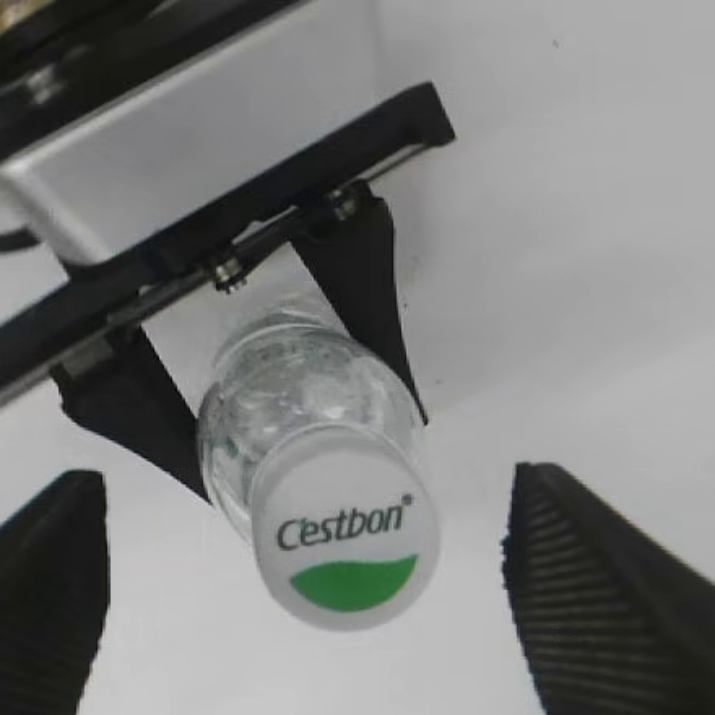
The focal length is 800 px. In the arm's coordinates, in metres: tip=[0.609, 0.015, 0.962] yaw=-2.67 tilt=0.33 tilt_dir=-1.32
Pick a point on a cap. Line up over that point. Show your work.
Cap: at (350, 533)
Where the gripper would land: (308, 507)
Gap right in the image ≈ 0.008 m
Gap up in the image ≈ -0.005 m
Image right, in the arm's axes = (cos(yaw), sin(yaw)) = (cos(-2.67), sin(-2.67)) = (-0.891, -0.454)
Image up, in the arm's axes = (-sin(yaw), cos(yaw)) = (0.454, -0.891)
Move = gap right × image right + gap up × image up = 0.008 × (-0.891, -0.454) + (-0.005) × (0.454, -0.891) = (-0.009, 0.001) m
New position = tip + move = (0.609, 0.015) + (-0.009, 0.001) = (0.600, 0.016) m
Length of the move = √((-0.009)² + 0.001²) = 0.009 m
Lined up before the move (within 0.02 m)? 0.009 < 0.02, so yes
